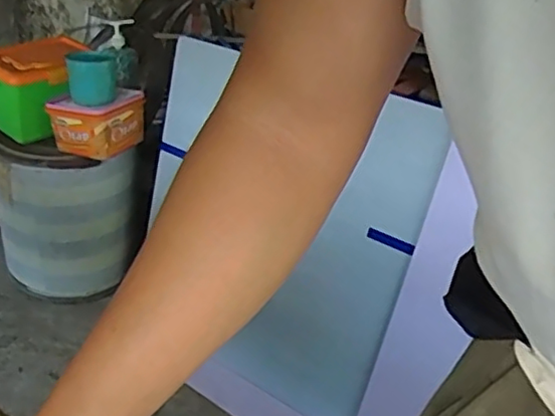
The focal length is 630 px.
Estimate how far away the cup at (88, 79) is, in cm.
149.2
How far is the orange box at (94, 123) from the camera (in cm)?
157.1
